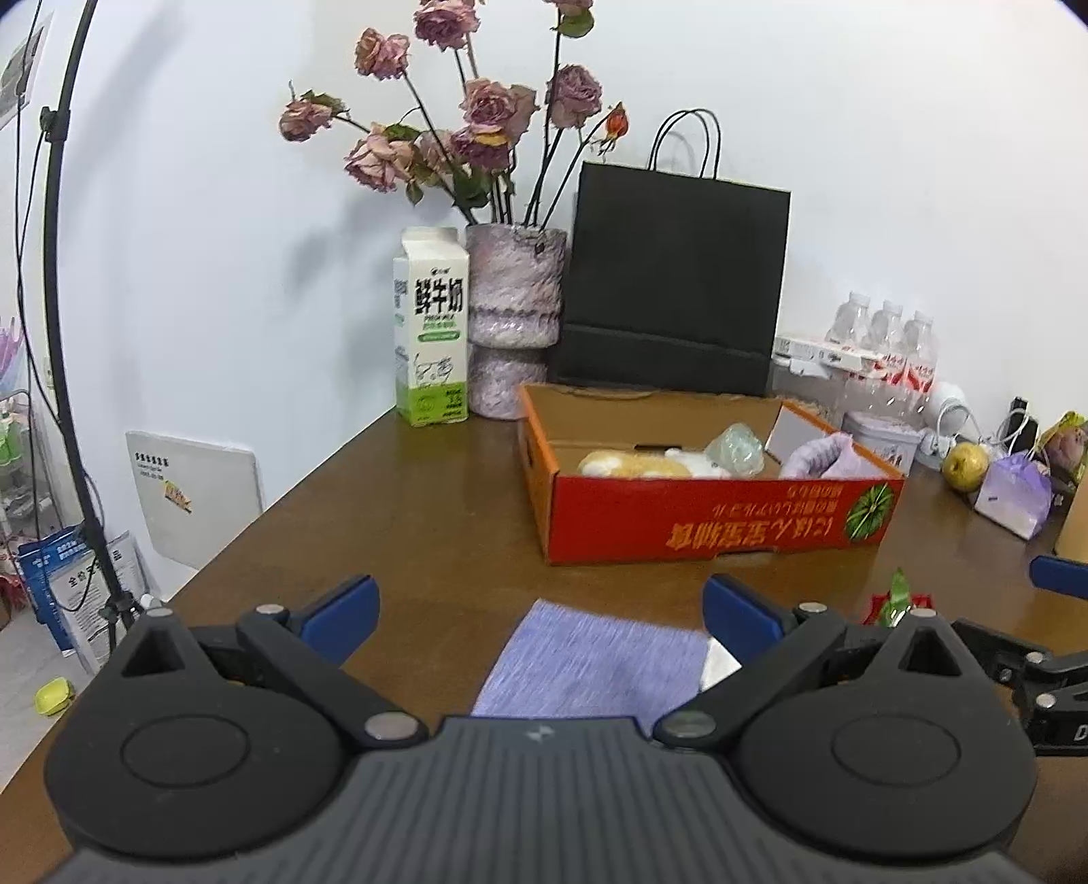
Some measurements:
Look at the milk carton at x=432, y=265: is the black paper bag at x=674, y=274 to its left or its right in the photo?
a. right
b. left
a. right
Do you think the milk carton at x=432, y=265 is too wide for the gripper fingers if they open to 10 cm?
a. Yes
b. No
b. No
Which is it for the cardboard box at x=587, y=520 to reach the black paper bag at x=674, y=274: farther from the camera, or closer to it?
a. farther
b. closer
a. farther
